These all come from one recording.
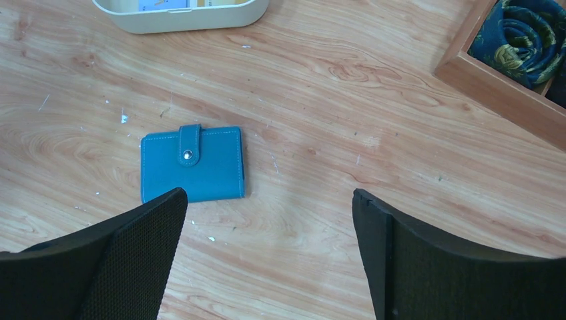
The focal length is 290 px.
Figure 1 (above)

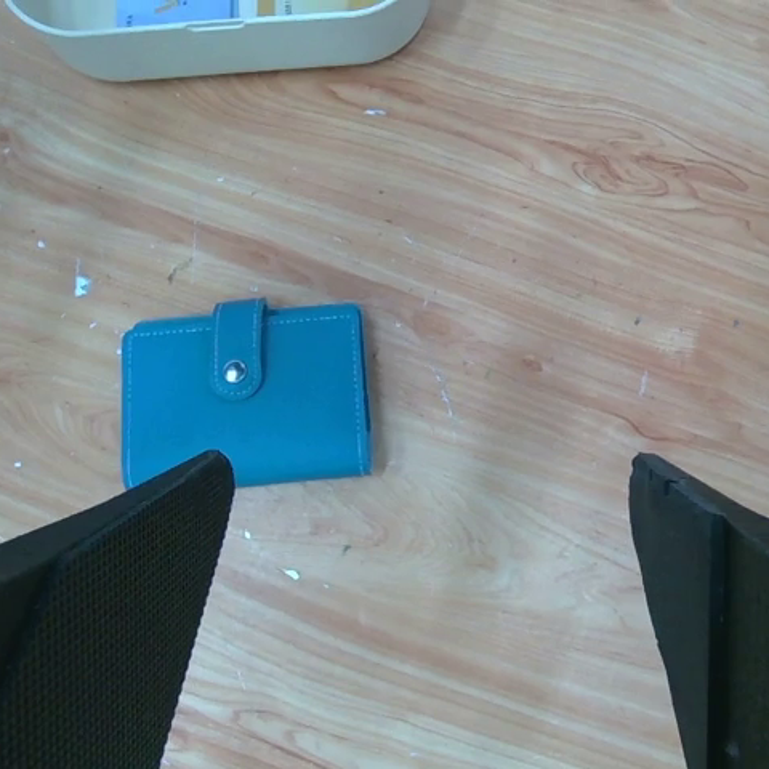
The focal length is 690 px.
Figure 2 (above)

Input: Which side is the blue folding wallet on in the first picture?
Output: left
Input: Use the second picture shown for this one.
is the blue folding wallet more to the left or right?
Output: left
